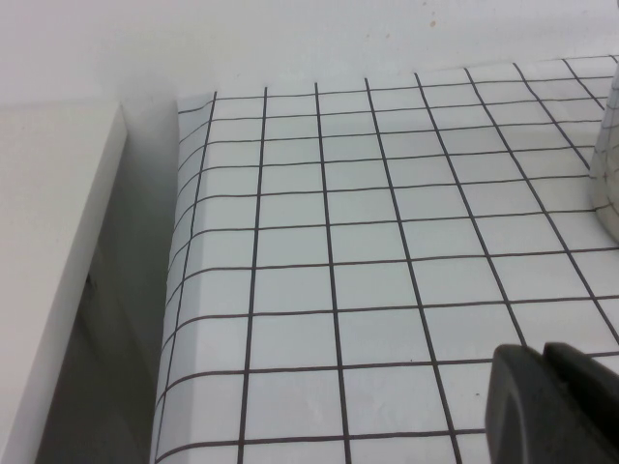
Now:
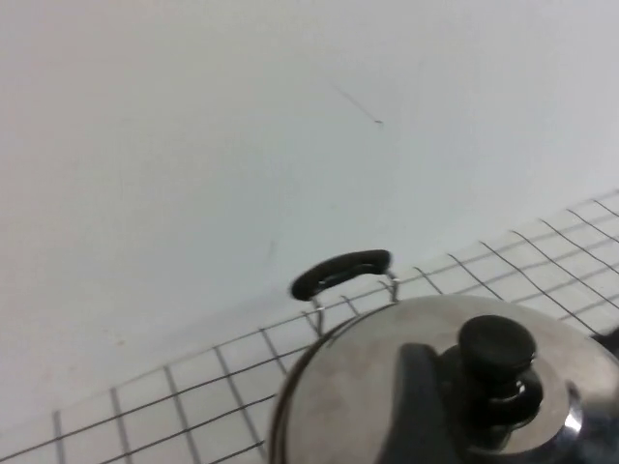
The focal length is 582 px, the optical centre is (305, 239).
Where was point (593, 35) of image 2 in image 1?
out of view
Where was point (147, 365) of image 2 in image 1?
[449, 60]
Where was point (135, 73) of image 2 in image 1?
out of view
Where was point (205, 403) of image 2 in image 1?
[502, 94]
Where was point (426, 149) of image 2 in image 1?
out of view
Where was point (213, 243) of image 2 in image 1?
out of view
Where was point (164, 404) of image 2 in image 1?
[462, 89]
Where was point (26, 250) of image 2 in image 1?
out of view
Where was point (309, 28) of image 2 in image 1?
out of view
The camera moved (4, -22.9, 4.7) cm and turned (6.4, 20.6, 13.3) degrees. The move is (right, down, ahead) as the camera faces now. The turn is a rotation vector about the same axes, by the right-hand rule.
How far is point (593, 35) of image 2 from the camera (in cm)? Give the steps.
In image 1: out of view, so can't triangulate
Estimated depth ≈ 59.7 cm
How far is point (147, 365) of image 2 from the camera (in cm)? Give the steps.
In image 1: (449, 60)
Lens distortion: small
With the camera's turn undone = (449, 60) rotated by (-6.4, -20.6, -13.3) degrees = (201, 128)
Parallax in y = 128 - 365 = -237 px
Pixels from centre = 128 - 239 = -111 px
Depth = (focal length · move down - pixels from centre · move ahead) / parallax = (582 · (-22.9) - (-111) · 4.7) / (-237) = (-13327.8 - (-521.7)) / (-237) = -12806.1 / (-237) = 54.0 cm
